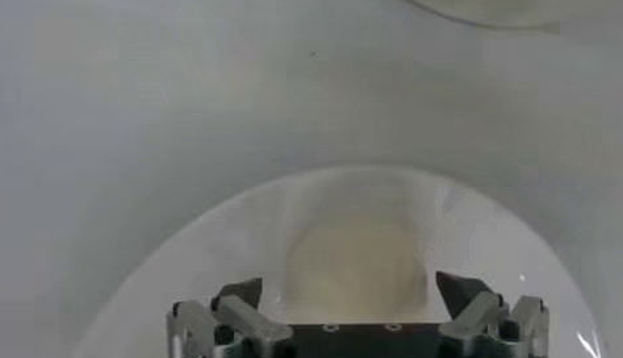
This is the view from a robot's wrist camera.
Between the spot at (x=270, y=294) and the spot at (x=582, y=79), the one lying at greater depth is the spot at (x=582, y=79).
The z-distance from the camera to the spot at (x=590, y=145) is 283 mm.
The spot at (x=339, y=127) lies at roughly 252 mm from the camera.
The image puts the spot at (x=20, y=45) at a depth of 224 mm.
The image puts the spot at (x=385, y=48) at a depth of 259 mm.
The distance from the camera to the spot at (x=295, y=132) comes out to 247 mm.
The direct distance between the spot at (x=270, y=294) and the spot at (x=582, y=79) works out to 249 mm.
